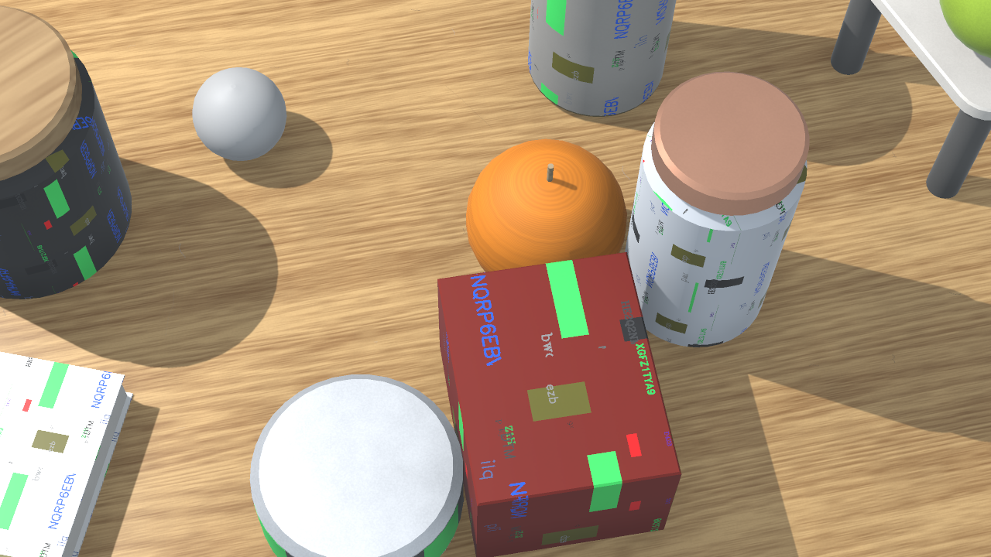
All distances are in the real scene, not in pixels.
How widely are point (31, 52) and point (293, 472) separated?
0.653ft

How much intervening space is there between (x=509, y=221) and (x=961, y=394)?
0.694 ft

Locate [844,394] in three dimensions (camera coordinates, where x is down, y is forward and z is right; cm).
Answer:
(5.1, 66.7, 15.1)

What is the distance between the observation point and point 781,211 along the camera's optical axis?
58.7cm

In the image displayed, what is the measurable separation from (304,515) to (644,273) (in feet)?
0.562

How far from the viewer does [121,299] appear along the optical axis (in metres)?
0.684

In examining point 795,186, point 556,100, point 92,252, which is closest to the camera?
point 795,186

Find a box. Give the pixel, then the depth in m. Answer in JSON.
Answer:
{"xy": [556, 404], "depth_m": 0.594}

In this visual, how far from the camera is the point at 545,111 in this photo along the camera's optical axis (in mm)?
737

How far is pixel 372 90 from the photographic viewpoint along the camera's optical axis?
74.2 centimetres

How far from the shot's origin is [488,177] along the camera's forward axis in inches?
25.74

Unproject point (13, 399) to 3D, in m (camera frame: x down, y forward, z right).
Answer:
(0.050, 0.639, -0.200)

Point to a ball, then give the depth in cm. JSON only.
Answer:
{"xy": [239, 114], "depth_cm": 68.7}

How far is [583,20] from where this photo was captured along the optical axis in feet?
2.203

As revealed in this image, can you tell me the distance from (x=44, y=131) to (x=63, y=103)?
0.014 metres

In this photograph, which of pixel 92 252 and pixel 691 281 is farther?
pixel 92 252

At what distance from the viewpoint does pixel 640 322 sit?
61.2 cm

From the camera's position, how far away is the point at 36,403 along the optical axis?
2.094ft

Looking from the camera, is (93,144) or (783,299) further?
(783,299)
